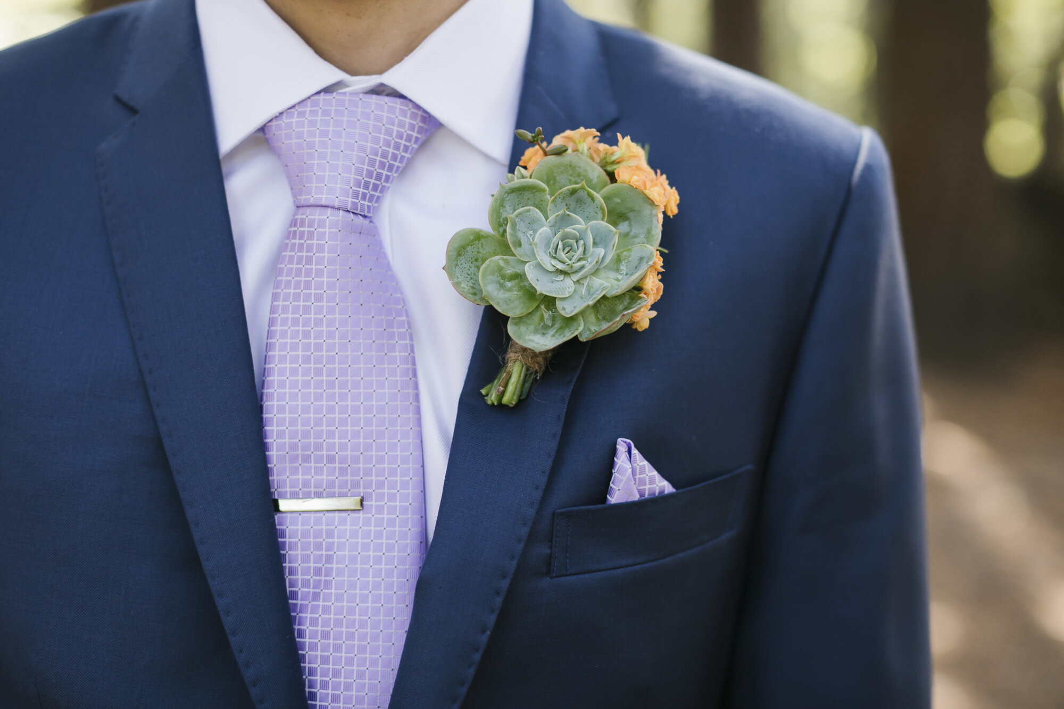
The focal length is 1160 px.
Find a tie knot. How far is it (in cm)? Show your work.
Pixel: (346, 146)
Endpoints: (282, 161), (437, 125)
Span in pixels = sqrt((437 - 282)^2 + (161 - 125)^2) = 159 px
Actual span: about 8.0 cm
Distance = focal length * actual span / span in pixels = 1160 * 8.0 / 159 = 58.4 cm
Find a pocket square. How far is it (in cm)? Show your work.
Pixel: (634, 476)
Endpoints: (614, 455), (652, 496)
Span in pixels = sqrt((652 - 614)^2 + (496 - 455)^2) = 56 px
Actual span: about 2.8 cm
Distance = focal length * actual span / span in pixels = 1160 * 2.8 / 56 = 58.0 cm
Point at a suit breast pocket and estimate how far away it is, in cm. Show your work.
Pixel: (646, 527)
Endpoints: (552, 552), (741, 497)
Span in pixels = sqrt((741 - 552)^2 + (552 - 497)^2) = 197 px
Actual span: about 9.9 cm
Distance = focal length * actual span / span in pixels = 1160 * 9.9 / 197 = 58.3 cm
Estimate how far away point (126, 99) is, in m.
0.588
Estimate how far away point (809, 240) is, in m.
0.616
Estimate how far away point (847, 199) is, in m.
0.627
